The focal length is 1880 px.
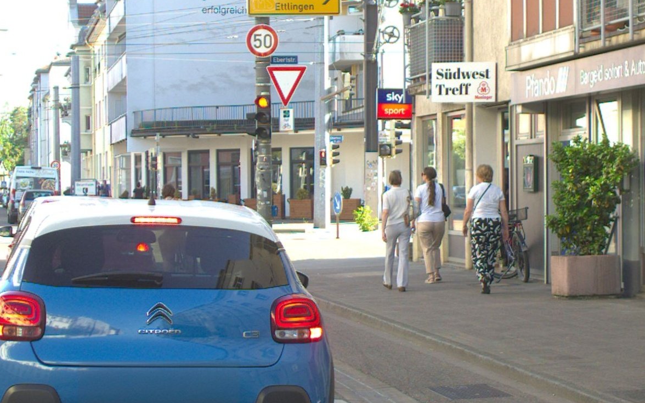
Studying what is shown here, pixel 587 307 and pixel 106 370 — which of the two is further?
pixel 587 307

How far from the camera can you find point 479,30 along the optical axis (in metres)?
30.1

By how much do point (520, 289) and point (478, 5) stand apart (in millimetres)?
6654

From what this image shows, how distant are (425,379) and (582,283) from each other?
23.1 feet

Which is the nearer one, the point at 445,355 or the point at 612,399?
the point at 612,399

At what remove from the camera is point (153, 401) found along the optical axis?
26.8ft

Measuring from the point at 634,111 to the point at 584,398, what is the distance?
10.0 m

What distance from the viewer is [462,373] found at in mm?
16059

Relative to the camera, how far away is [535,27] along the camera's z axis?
25.4 metres

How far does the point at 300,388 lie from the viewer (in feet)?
27.2

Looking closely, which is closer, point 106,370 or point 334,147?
point 106,370

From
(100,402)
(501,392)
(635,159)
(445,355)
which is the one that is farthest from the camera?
(635,159)

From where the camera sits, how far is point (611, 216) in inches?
880

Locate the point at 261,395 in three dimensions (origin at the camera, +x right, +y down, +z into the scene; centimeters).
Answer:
(-27, 84, 825)

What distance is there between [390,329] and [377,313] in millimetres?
1119

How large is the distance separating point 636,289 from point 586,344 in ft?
17.2

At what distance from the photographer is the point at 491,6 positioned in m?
29.9

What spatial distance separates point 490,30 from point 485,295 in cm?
700

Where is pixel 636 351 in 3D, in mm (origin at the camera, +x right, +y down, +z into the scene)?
(2727, 1296, 16428)

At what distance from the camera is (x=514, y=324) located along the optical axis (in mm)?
19513

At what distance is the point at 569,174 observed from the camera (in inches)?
1015

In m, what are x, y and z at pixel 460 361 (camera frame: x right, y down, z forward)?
(1.28, 1.46, 17.36)

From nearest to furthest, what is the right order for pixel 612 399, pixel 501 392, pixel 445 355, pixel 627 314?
pixel 612 399, pixel 501 392, pixel 445 355, pixel 627 314
